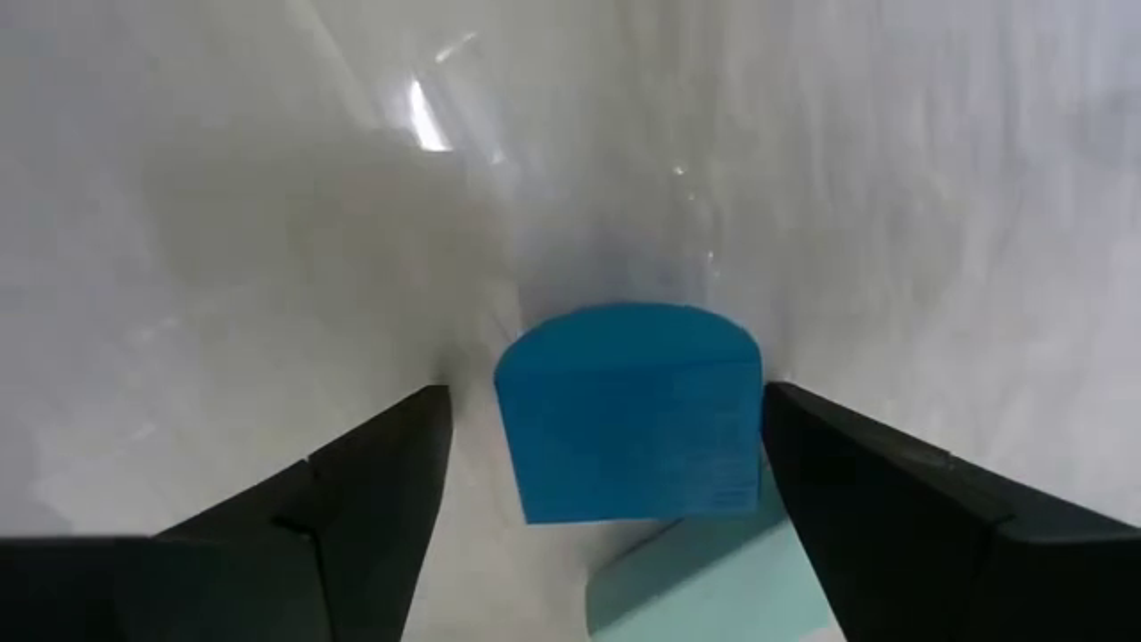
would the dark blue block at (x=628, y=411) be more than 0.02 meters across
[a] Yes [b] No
[a] Yes
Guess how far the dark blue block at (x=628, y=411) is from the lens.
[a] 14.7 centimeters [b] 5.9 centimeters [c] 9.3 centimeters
[c] 9.3 centimeters
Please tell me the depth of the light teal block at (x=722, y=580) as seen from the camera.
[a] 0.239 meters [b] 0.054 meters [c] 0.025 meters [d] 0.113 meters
[d] 0.113 meters
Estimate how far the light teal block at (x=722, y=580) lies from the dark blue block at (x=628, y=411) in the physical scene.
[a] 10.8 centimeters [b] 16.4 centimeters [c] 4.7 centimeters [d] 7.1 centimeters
[c] 4.7 centimeters
